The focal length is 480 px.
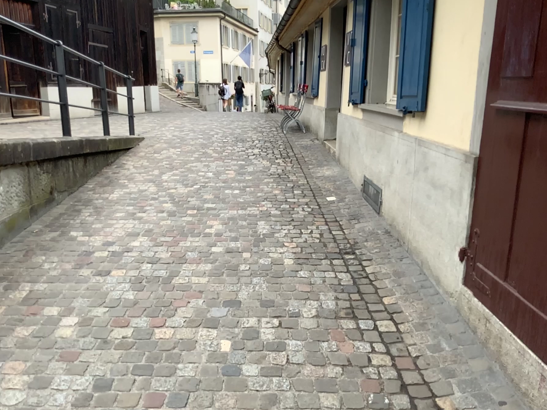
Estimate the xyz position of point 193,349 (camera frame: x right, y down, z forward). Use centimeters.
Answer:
(-41, 74, 243)

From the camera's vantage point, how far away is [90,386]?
2133mm

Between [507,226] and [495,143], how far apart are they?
1.23 ft

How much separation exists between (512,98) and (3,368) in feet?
8.50

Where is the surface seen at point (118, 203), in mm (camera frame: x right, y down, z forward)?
(-1545, -16, 4748)

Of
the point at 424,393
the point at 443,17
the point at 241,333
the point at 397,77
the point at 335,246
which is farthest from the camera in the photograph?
the point at 335,246

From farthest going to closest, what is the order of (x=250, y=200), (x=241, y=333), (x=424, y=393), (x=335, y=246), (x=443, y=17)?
(x=250, y=200), (x=335, y=246), (x=443, y=17), (x=241, y=333), (x=424, y=393)

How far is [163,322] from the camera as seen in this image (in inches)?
105

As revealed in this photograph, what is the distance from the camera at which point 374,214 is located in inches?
172

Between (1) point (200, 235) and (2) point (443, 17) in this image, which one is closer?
(2) point (443, 17)

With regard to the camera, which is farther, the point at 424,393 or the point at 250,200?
the point at 250,200

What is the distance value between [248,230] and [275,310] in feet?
4.52

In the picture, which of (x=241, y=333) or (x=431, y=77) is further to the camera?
(x=431, y=77)

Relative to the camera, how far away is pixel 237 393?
2115mm

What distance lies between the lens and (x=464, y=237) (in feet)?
8.17

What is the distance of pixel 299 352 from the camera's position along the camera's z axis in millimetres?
2427

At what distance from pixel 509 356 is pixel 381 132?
228 cm

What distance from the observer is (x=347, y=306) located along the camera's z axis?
2888 millimetres

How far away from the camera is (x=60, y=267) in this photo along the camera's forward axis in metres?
3.31

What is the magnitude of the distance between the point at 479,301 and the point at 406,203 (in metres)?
1.14

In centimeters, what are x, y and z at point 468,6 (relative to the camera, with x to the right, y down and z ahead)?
(99, -101, 245)

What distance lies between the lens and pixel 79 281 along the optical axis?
311 cm

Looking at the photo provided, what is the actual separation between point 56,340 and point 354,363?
4.99ft
